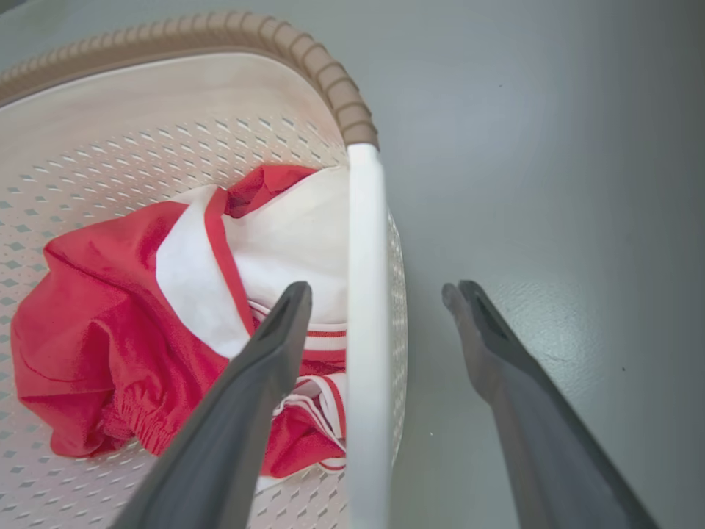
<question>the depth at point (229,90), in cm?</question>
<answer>Close to 16.3 cm.</answer>
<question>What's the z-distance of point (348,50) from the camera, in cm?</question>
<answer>Maybe 26.4 cm.</answer>
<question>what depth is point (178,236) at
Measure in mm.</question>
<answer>Estimated at 174 mm.</answer>
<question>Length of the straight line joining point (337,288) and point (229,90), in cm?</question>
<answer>~10.3 cm</answer>
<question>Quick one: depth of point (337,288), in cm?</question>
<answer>Somewhere near 17.4 cm.</answer>
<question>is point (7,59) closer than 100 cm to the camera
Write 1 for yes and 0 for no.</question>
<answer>1</answer>
